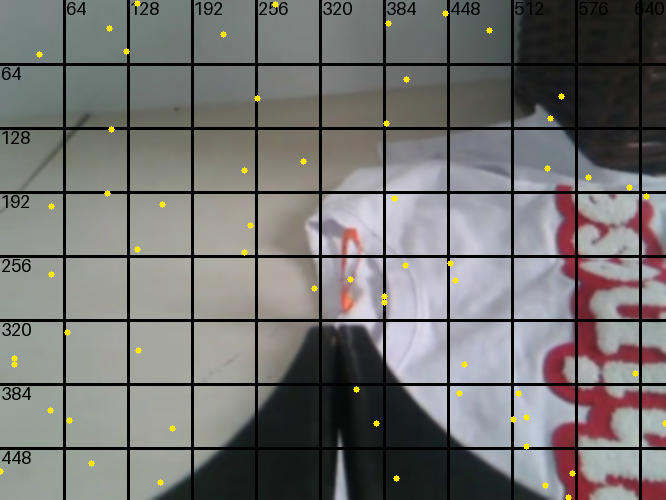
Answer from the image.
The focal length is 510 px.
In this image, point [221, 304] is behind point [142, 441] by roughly 8 centimetres.
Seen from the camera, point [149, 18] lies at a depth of 62 centimetres.
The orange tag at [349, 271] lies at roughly 39 centimetres from the camera.
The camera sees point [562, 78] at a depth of 48 centimetres.
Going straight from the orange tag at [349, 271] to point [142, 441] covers 18 centimetres.
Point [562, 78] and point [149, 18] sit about 47 centimetres from each other.
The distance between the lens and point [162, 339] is 35 centimetres.
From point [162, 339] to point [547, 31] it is 44 centimetres.
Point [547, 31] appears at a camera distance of 50 centimetres.
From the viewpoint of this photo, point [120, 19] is 62 centimetres away.
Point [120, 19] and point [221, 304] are 43 centimetres apart.
